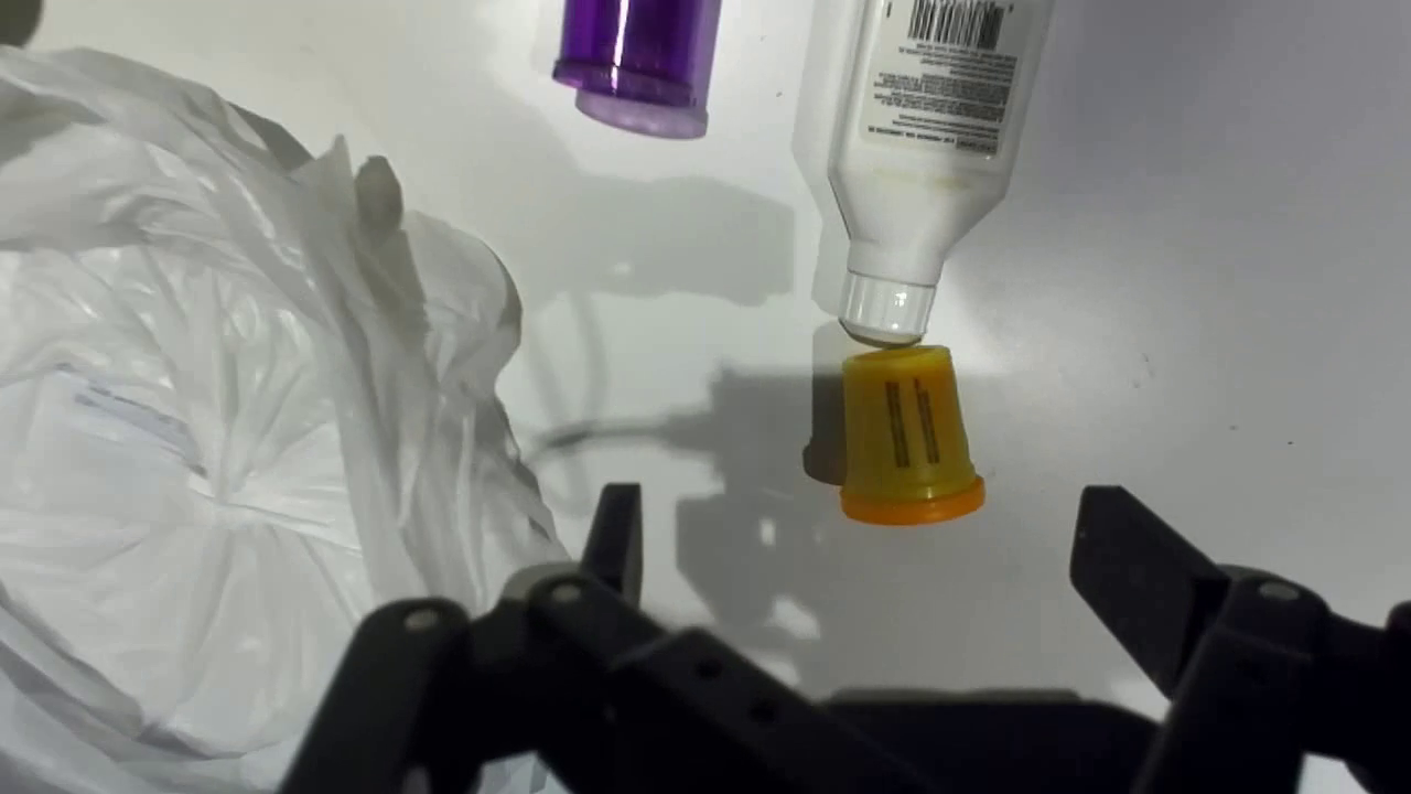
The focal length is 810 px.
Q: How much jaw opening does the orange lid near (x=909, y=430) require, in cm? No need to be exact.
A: 4 centimetres
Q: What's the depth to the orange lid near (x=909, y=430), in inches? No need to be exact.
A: 11 inches
